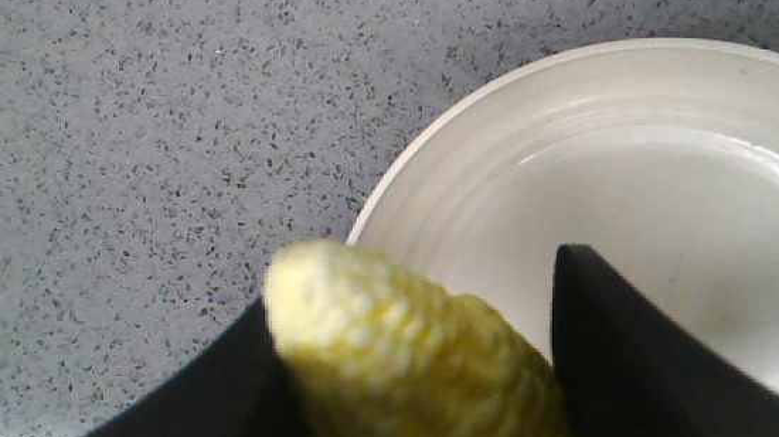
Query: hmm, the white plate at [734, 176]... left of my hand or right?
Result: Confirmed: right.
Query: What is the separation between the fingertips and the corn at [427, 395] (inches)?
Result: 1.2 inches in a straight line.
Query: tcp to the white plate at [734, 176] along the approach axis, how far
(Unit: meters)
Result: It's 0.087 meters.
